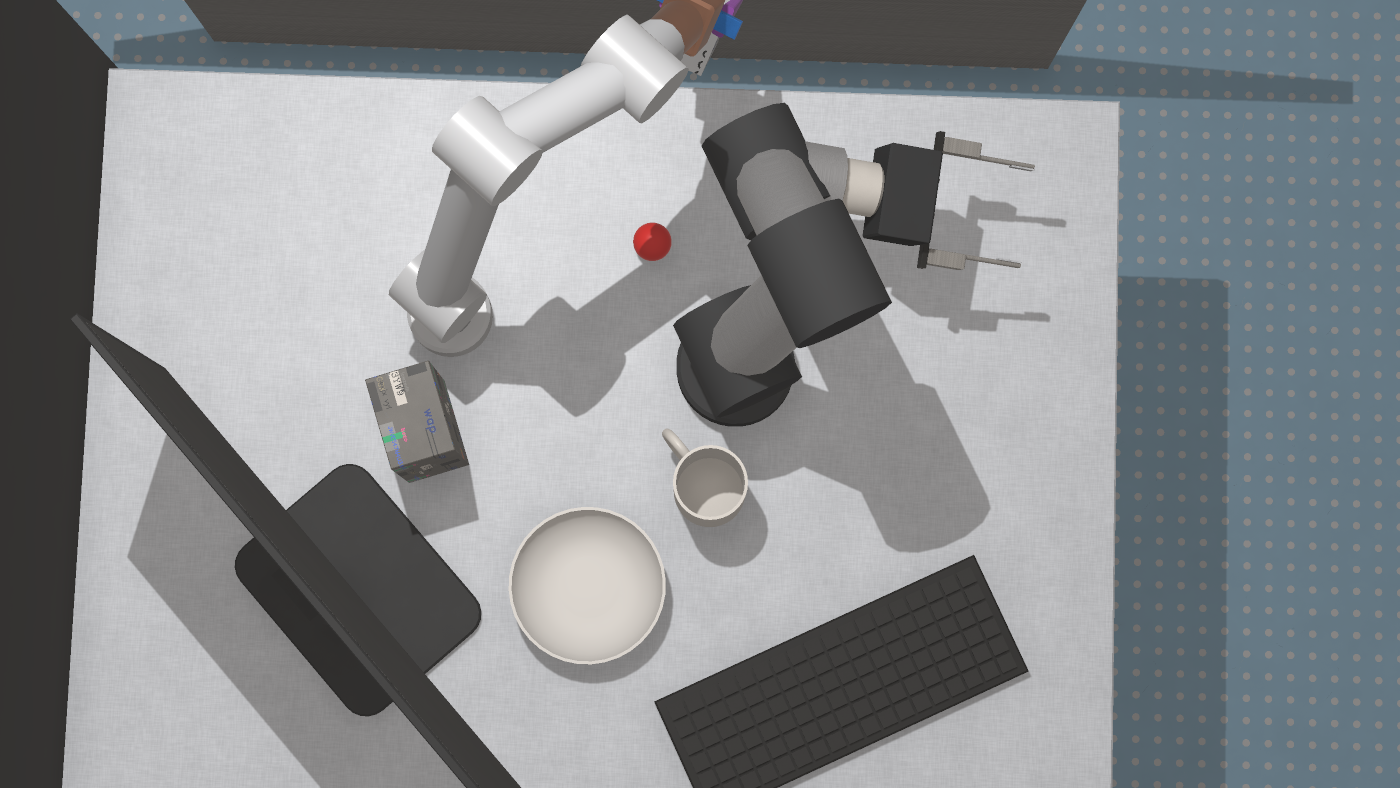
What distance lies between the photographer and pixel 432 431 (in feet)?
7.619

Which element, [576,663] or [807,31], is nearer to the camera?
[576,663]

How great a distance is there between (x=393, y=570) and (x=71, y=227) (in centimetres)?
47.0

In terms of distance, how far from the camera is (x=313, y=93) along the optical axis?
8.269ft

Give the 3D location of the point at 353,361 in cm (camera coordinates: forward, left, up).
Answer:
(248.5, 35.8, 3.4)

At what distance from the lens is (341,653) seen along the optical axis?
243.8 centimetres

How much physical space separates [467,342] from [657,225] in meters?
0.229

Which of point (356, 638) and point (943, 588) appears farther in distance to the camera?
point (943, 588)

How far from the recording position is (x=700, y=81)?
3.143m

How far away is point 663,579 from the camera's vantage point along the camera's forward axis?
241.7 cm

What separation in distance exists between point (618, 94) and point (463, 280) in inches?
11.11

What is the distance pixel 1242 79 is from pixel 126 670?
162.5 cm

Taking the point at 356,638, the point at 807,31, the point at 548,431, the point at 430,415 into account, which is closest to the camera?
the point at 356,638

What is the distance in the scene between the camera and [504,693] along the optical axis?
2.444 m

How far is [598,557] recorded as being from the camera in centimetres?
245.7

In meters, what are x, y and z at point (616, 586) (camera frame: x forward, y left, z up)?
(2.453, 0.085, -0.196)

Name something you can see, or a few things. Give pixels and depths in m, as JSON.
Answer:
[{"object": "ball", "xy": [652, 241], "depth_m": 2.462}, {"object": "bowl", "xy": [587, 585], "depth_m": 2.453}]

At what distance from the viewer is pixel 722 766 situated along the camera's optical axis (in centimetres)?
241.9
